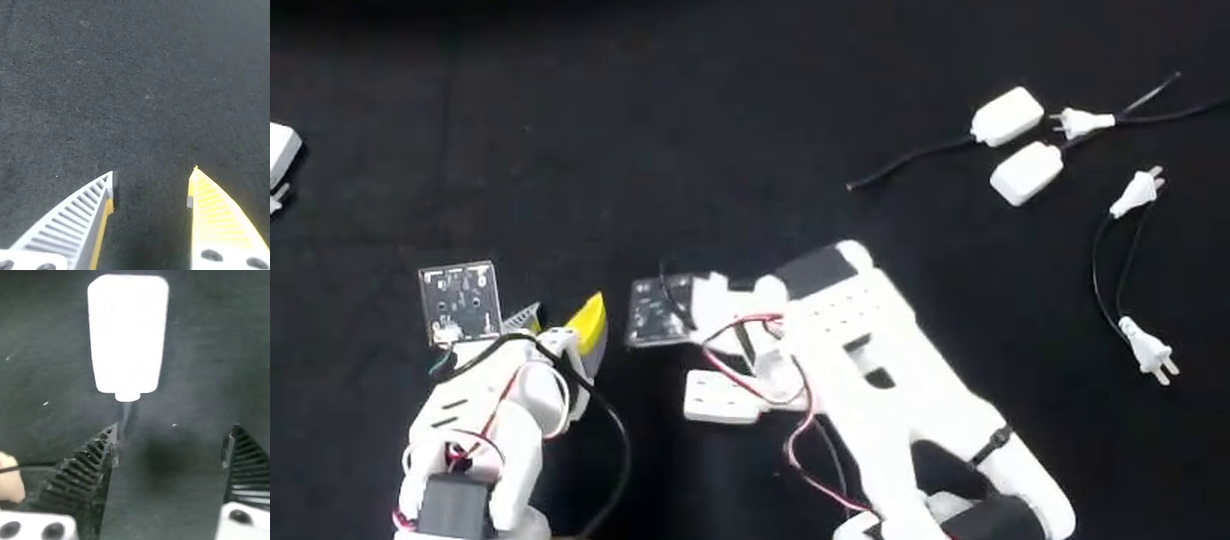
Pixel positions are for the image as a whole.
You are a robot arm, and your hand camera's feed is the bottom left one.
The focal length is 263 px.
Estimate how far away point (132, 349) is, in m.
0.12
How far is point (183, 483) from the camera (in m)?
0.18
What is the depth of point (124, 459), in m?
0.17
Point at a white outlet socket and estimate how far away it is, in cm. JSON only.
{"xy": [128, 333], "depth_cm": 11.4}
